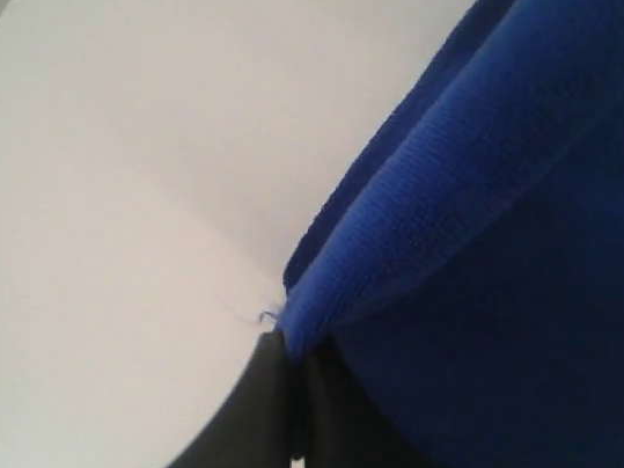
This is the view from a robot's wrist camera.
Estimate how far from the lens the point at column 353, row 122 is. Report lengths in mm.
220 millimeters
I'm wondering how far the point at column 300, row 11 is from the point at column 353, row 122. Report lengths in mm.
61 millimeters
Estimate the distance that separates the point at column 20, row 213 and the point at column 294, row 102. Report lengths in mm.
160 millimeters
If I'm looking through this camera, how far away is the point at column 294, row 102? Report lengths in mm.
234 millimeters
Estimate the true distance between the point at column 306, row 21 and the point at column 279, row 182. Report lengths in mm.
71 millimeters
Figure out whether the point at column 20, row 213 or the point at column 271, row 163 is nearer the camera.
the point at column 271, row 163
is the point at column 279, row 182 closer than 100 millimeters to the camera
no
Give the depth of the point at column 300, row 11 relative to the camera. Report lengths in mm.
244 millimeters
